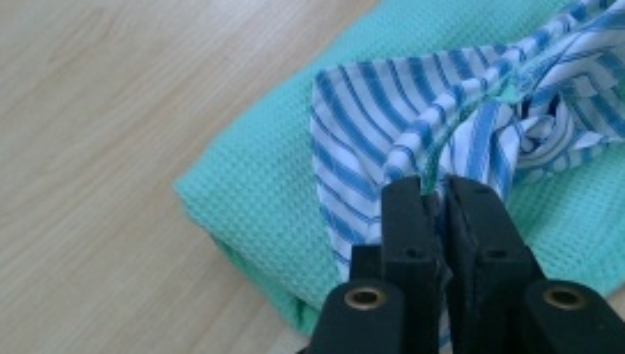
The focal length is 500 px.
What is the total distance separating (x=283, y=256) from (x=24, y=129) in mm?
150

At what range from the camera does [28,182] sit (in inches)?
8.40

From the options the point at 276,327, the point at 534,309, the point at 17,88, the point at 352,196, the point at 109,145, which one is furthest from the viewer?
the point at 17,88

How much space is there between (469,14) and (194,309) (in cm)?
13.8

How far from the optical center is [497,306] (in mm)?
71

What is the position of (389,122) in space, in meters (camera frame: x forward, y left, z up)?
(0.152, -0.024, 0.017)

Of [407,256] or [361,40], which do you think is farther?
[361,40]

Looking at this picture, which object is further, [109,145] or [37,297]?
[109,145]

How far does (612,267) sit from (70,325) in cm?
17.5

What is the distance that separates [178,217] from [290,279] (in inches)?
2.57

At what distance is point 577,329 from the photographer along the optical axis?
5.8 centimetres

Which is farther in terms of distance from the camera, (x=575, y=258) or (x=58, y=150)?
(x=58, y=150)

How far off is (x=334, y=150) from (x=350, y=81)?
2.5 cm

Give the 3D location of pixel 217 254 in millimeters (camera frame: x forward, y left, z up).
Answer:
(176, 32, -26)

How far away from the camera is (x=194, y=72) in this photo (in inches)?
8.67

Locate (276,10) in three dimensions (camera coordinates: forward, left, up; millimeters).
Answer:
(226, 15, 73)

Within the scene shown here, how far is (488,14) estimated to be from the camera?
0.172 metres

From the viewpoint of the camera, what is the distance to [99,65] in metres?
0.237

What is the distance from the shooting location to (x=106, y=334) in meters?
0.173

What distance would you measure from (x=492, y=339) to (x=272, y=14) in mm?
186

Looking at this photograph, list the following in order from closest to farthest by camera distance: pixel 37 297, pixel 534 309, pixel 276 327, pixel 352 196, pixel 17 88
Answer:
pixel 534 309 < pixel 352 196 < pixel 276 327 < pixel 37 297 < pixel 17 88

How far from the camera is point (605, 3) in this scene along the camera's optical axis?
130mm

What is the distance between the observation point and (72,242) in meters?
0.194
